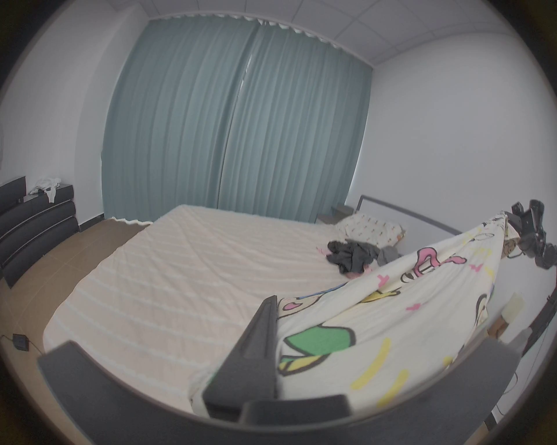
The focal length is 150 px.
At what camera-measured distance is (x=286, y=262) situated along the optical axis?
788 millimetres

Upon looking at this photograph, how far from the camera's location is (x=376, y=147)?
1.508 m

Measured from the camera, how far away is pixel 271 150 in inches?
61.78

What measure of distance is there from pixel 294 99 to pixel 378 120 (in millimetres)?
1089

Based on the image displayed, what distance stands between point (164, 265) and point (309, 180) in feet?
5.556

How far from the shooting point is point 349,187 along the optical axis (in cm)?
197.4

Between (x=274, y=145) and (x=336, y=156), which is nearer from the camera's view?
(x=274, y=145)

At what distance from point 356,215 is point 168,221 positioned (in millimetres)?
1789

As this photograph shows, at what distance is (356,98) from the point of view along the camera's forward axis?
1524 millimetres

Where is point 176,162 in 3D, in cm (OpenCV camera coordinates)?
(-109.9, -65.0, 137.4)

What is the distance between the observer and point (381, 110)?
4.541 ft

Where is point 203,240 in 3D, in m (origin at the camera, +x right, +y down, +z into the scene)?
(-0.423, 0.105, 0.798)

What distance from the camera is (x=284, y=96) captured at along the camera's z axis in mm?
1377

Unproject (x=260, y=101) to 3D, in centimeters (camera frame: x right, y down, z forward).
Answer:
(-19.0, -130.6, 135.0)

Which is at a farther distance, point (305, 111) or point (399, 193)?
point (305, 111)

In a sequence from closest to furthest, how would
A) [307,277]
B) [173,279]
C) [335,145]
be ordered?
[173,279], [307,277], [335,145]

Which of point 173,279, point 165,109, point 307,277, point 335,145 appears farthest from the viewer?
point 335,145

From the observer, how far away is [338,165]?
1843mm

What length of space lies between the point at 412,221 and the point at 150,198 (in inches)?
106.71

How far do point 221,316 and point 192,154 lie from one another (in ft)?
5.247

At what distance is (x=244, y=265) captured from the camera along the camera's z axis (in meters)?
0.684

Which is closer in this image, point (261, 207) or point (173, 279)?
point (173, 279)

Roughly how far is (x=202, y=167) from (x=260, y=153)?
64.1 centimetres
